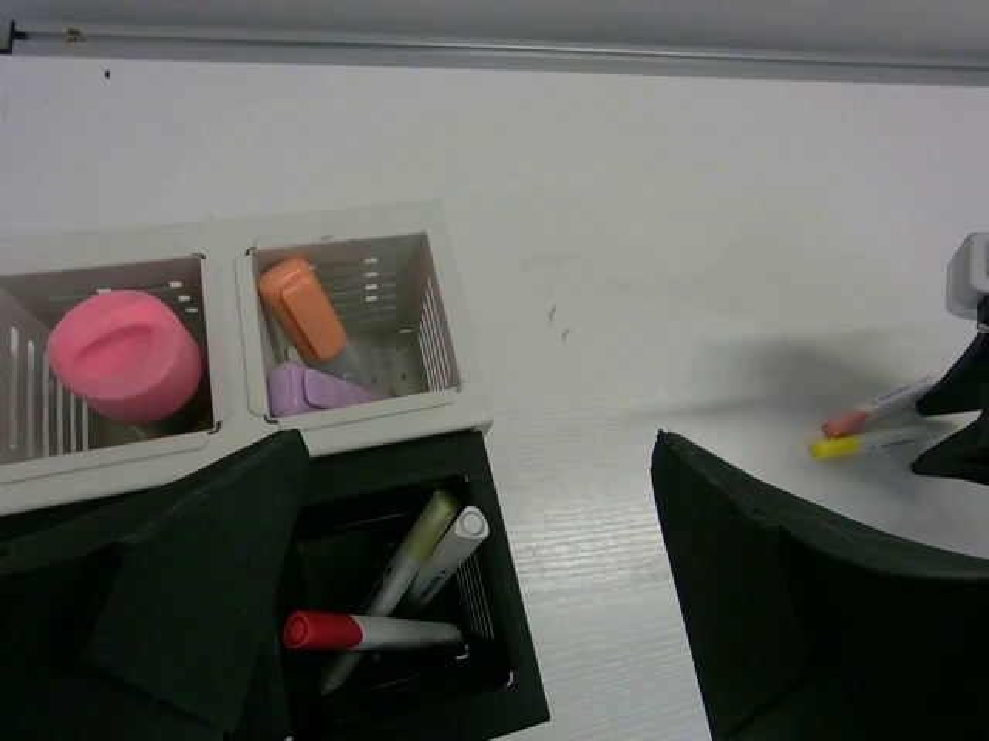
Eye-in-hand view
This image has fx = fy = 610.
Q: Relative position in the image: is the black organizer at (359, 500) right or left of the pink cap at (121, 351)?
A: right
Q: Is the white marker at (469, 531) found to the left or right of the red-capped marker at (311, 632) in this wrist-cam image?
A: right
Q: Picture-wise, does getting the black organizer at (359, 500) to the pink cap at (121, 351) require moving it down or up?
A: up
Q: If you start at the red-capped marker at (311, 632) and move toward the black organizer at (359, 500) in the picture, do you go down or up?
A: up
